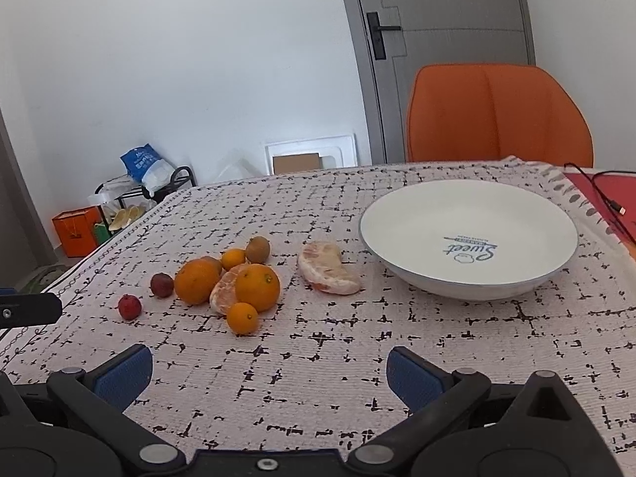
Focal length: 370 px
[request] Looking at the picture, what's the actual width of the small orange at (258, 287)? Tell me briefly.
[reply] Edge to edge, the small orange at (258, 287) spans 37 millimeters.
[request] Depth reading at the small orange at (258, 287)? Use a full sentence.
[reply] The image puts the small orange at (258, 287) at a depth of 293 millimeters.
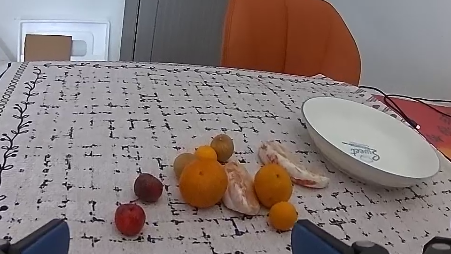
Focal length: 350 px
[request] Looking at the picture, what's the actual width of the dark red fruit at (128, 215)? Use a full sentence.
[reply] Edge to edge, the dark red fruit at (128, 215) spans 23 millimeters.
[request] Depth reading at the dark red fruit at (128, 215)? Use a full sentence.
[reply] The image puts the dark red fruit at (128, 215) at a depth of 254 millimeters.
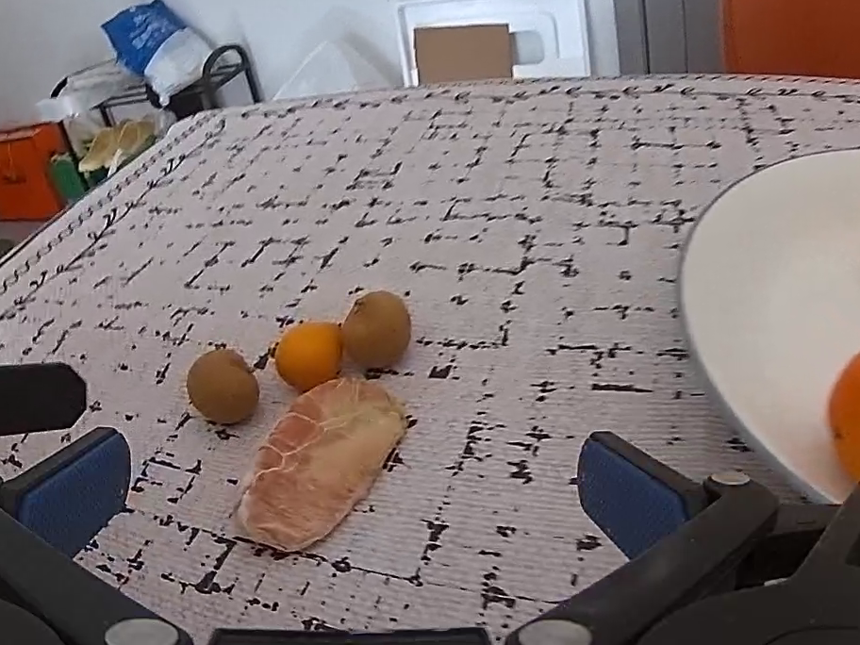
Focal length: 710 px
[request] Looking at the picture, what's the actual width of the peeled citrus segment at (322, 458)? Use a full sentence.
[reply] Edge to edge, the peeled citrus segment at (322, 458) spans 35 millimeters.
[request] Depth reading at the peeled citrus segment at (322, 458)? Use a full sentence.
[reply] The image puts the peeled citrus segment at (322, 458) at a depth of 210 millimeters.
